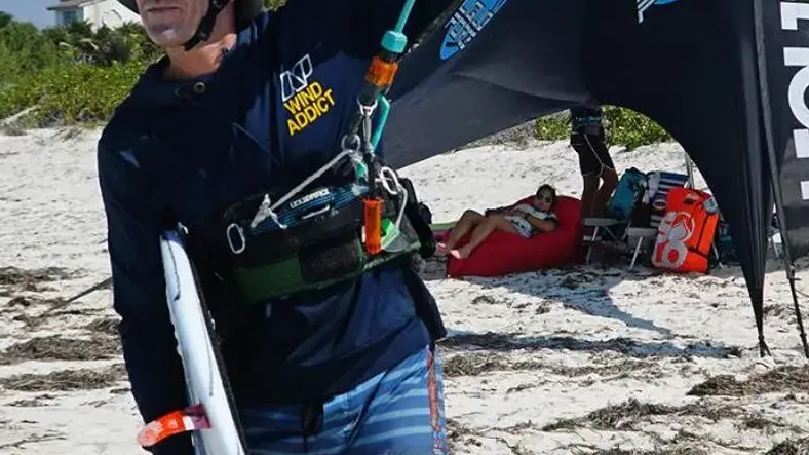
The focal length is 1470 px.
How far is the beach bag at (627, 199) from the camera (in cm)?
953.1
